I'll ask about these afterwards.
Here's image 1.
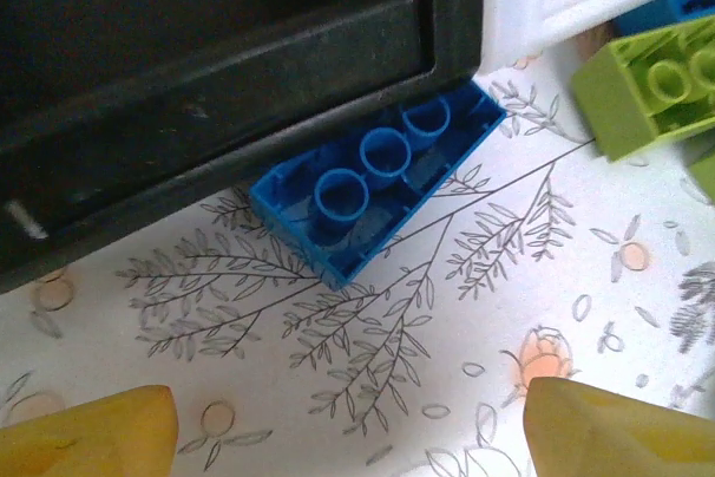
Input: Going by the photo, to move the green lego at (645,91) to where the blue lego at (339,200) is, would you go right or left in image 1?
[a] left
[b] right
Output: [a]
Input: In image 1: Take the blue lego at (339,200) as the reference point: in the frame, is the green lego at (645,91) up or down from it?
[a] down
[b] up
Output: [b]
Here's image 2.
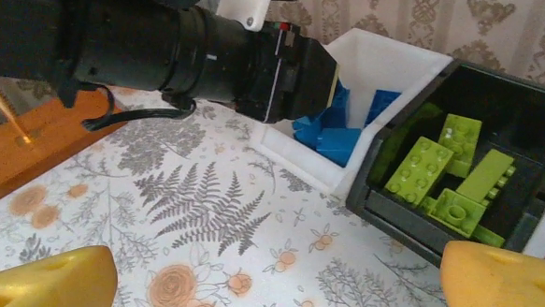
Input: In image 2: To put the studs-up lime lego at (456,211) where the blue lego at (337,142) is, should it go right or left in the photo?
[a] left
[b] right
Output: [a]
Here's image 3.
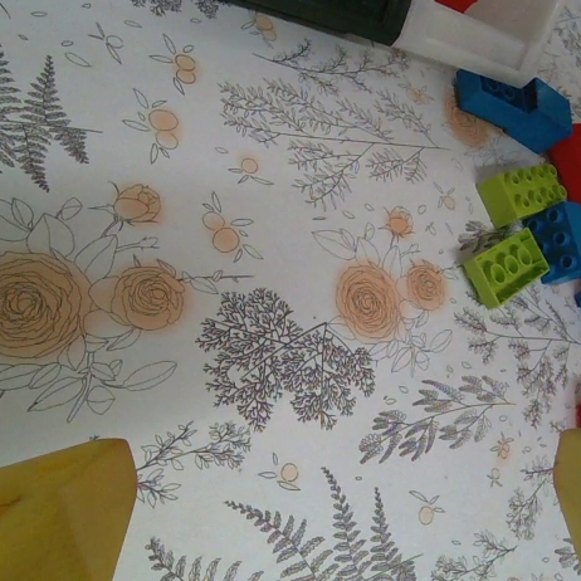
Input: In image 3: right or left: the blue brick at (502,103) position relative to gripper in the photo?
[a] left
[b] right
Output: [b]
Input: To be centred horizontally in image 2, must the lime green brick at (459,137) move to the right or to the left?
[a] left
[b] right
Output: [a]
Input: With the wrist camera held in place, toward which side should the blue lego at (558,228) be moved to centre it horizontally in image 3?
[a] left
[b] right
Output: [a]
